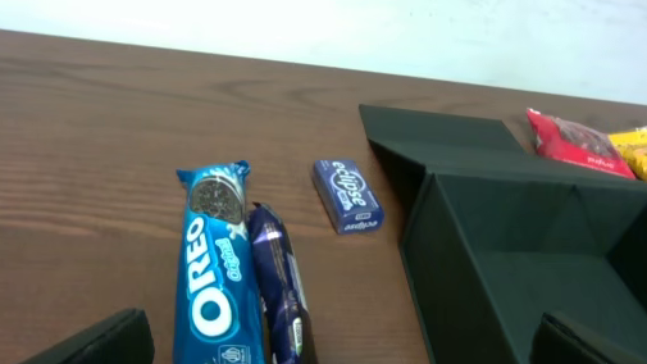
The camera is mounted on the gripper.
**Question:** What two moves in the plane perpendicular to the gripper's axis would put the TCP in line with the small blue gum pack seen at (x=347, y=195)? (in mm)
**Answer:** 7mm right, 88mm down

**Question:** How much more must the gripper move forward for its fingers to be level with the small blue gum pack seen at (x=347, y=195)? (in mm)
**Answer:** roughly 239mm

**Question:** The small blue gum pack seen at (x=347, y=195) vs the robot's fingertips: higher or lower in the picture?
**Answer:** higher

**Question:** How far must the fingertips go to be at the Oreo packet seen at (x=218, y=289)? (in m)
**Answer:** roughly 0.159m

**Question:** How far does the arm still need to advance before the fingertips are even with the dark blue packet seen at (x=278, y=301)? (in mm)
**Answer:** roughly 126mm

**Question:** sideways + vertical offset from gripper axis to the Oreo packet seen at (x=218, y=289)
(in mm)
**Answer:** 69mm left, 85mm down

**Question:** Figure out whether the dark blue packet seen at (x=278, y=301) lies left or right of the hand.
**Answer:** left

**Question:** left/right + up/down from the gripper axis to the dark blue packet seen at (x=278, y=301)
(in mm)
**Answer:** 37mm left, 102mm down

